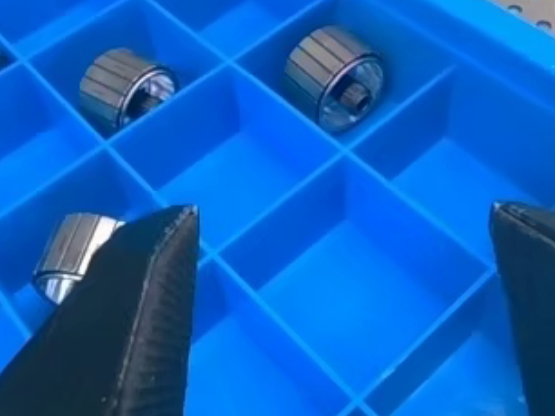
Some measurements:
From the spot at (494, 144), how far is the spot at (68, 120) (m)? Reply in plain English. About 0.146 meters, straight-line.
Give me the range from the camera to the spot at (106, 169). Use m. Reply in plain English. The spot at (106, 169) sits about 0.228 meters away.
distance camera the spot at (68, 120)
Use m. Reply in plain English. It's 0.245 meters away.
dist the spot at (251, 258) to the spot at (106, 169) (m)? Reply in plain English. 0.057 meters or so.
